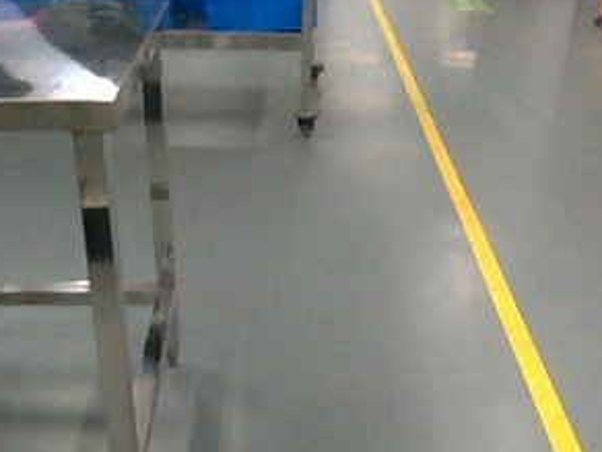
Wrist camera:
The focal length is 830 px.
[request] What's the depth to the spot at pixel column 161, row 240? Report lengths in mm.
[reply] Somewhere near 1710 millimetres.
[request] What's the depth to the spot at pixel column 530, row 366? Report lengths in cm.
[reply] Estimated at 190.9 centimetres.
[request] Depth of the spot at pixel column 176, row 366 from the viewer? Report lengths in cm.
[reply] Roughly 185.7 centimetres from the viewpoint.
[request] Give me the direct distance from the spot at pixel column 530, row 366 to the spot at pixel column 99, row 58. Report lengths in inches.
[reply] I get 48.6 inches.
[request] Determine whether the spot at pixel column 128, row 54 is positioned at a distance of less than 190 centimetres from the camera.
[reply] Yes.
